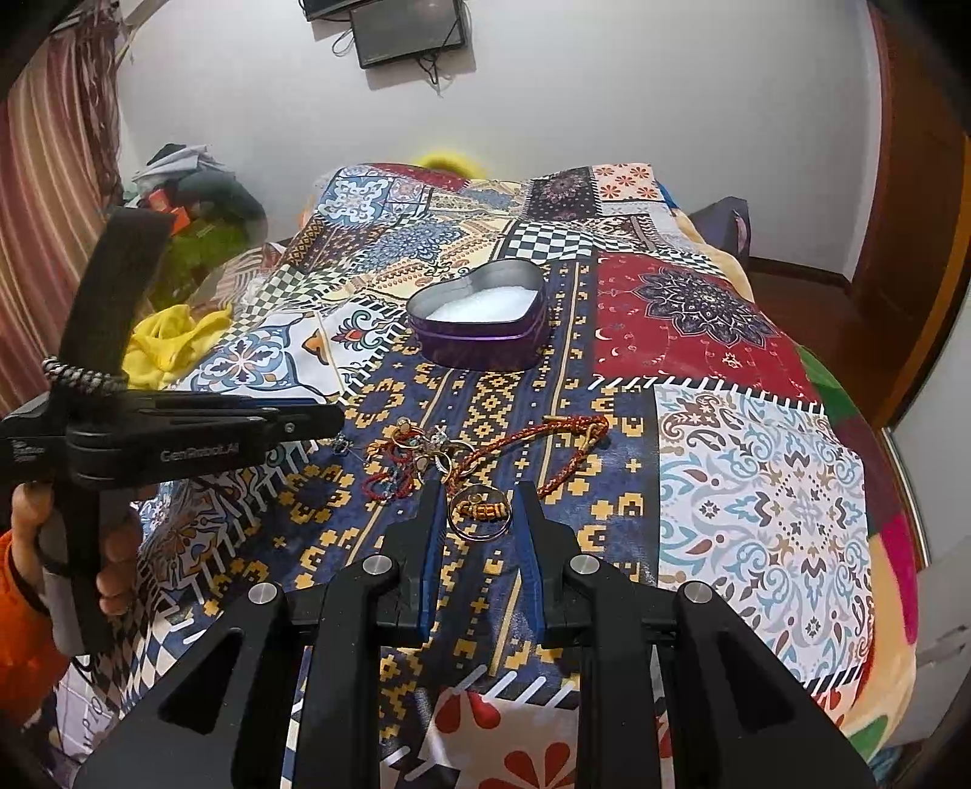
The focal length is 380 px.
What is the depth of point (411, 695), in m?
0.098
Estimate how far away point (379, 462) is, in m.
0.193
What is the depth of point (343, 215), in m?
0.597
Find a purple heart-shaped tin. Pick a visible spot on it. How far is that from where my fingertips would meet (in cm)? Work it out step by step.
Where the fingertips would meet: at (476, 504), depth ≈ 12.9 cm
Purple heart-shaped tin: at (479, 328), depth ≈ 21.5 cm
Forward = object depth − fingertip depth = 21.5 − 12.9 = 8.6 cm
Right of the fingertips ≈ 0.2 cm
Down from the fingertips ≈ -7.9 cm
Total distance = √(forward² + right² + down²) = √(8.6² + 0.2² + (-7.9)²) = 11.7 cm
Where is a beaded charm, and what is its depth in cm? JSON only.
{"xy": [482, 513], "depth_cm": 15.7}
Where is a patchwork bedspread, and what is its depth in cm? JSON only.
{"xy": [758, 460], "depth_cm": 13.3}
